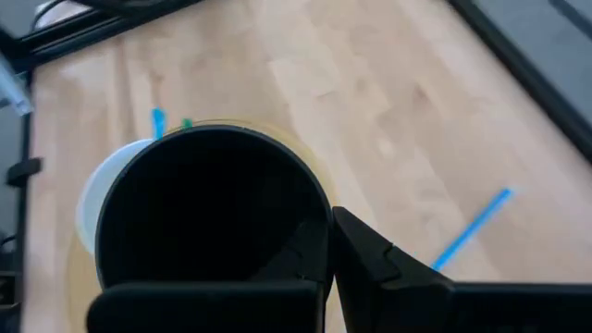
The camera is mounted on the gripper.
Query: does pixel column 298, row 14 sit closer to the lens than pixel column 27, row 290 does
(Y/N)
Result: N
Query: does pixel column 417, row 113 sit closer to the lens than pixel column 30, row 21 does
(Y/N)
Result: Y
Query: Does pixel column 310, row 64 sit beyond the 30cm mark from the camera? (Y/N)
Result: Y
Query: Depth estimate for pixel column 42, row 195, please. (in centimetres) Roughly is fine.
Result: around 45cm
Query: Tell me the distance between pixel column 42, row 195 and pixel column 298, row 14. (in centimetres) Roughly is fine.
Result: around 50cm
Query: How far is pixel column 400, row 55 from where the picture was taken (centimetres)? Roughly is fine.
Result: around 44cm
Query: What's the straight distance from pixel column 310, row 64 over to pixel column 27, row 290 (centimetres)? Roughly is fine.
Result: around 50cm
